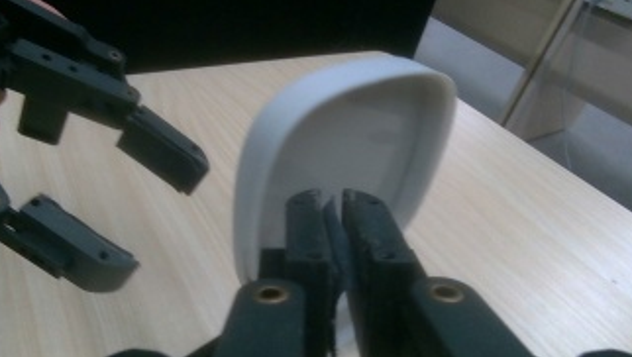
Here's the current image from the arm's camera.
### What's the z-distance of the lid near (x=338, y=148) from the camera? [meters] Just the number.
0.105

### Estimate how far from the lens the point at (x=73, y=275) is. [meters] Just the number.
0.137

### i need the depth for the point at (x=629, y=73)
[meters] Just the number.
1.345

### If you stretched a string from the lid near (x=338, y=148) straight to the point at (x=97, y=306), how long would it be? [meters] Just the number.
0.196

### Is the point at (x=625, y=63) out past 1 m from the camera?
yes

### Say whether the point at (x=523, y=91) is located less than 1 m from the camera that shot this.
no

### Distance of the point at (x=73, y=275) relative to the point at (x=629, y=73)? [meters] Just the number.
1.618

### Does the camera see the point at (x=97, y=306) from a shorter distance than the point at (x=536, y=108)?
yes

